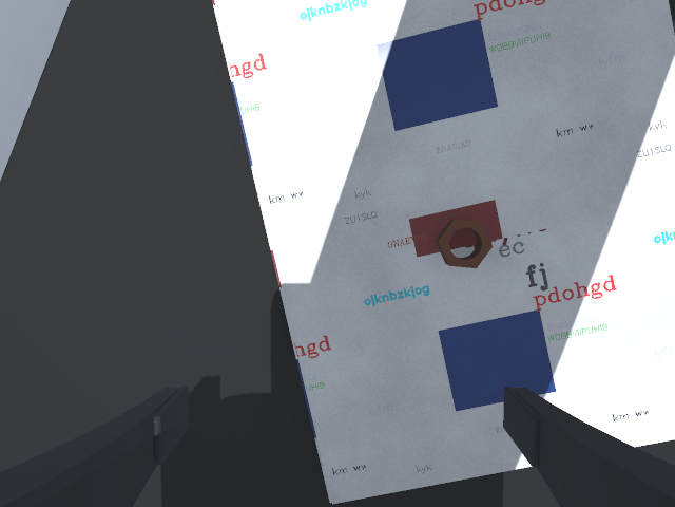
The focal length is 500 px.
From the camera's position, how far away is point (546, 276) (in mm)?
177

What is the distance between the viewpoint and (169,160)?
0.628ft

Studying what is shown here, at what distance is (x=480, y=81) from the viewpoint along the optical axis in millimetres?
174

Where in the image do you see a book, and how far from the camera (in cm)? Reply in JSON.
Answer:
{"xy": [492, 150], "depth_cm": 17.5}

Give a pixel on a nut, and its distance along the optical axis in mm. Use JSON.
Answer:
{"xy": [478, 250], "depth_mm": 172}

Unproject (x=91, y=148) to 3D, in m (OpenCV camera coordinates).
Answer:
(-0.095, -0.041, 0.193)

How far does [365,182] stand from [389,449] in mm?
99

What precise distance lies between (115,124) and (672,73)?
0.659 ft

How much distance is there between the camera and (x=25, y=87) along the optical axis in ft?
2.19

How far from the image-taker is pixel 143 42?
0.19 m

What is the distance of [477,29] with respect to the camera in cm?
17.3

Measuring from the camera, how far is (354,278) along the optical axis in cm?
18.1

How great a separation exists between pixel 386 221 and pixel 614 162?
81 mm

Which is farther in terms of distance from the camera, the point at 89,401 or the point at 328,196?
the point at 89,401

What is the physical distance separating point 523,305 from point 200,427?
13.3cm

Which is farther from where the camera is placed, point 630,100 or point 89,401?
point 89,401

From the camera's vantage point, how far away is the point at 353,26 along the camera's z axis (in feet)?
0.57

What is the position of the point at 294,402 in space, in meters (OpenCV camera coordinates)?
(-0.017, 0.059, 0.196)
